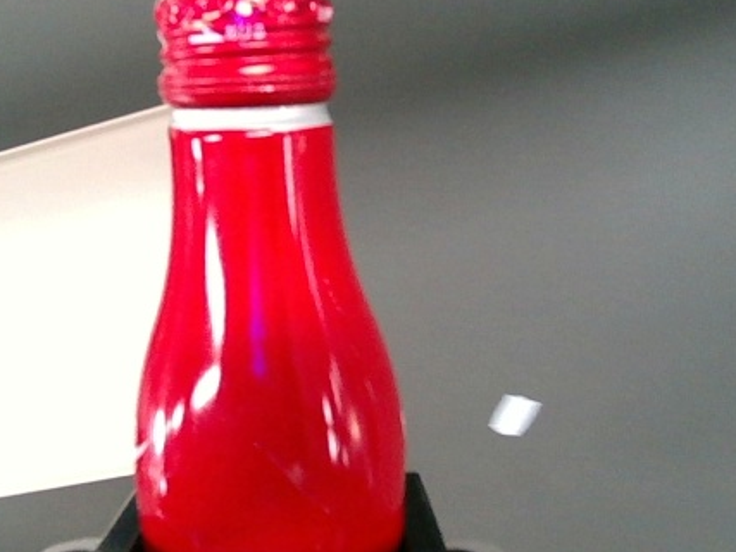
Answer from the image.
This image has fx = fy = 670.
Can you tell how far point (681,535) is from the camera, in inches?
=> 18.4
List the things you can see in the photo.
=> A shiny red bottle with a red cap, a large bright white panel, a small white patch on a grey surface, and dark parts at the bottom edge.
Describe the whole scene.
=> A glossy red bottle with a red cap and a white ring at its neck stands out in front of a plain grey background. A large, bright white panel shows behind it on the left, and a small white four-sided patch is on the right. Dark parts, probably the gripper's, show at the bottom on either side of the bottle.
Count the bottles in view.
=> One
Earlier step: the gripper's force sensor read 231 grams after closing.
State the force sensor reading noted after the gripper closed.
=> 231 grams
